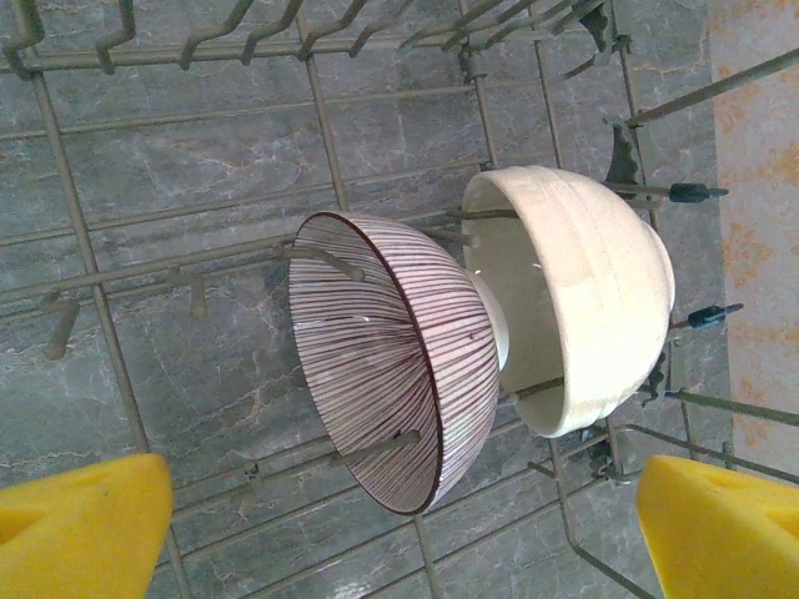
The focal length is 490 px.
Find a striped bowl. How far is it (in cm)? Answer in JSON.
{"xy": [397, 350], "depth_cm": 22.0}
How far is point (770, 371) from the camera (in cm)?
42.0
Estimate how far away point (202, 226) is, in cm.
24.3
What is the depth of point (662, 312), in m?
0.175
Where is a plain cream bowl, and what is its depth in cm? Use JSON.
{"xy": [578, 275], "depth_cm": 15.9}
